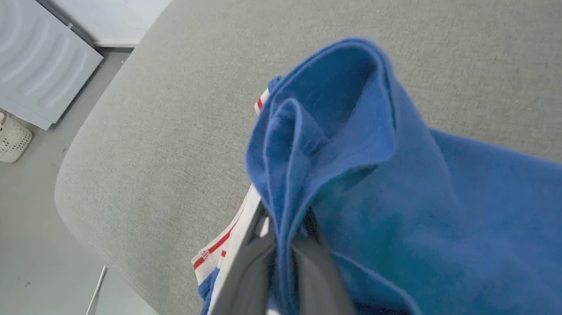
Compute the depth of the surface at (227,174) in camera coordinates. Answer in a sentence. The range from the camera to the surface at (227,174) is 0.265 meters.
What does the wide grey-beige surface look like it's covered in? Woven upholstery fabric
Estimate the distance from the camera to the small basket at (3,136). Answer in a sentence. As far as I can tell, the small basket at (3,136) is 1.363 meters from the camera.
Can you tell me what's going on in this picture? A gripper is at a piece of blue fabric bunched up over a padded grey-beige surface, with a pale floor off to the left.
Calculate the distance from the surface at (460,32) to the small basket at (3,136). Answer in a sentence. The distance separating the surface at (460,32) and the small basket at (3,136) is roughly 1.876 meters.
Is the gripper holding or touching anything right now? Yes, it seems to be gripping a fold of blue cloth.
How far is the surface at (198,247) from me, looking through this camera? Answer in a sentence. The distance from the camera to the surface at (198,247) comes out to 0.254 meters.
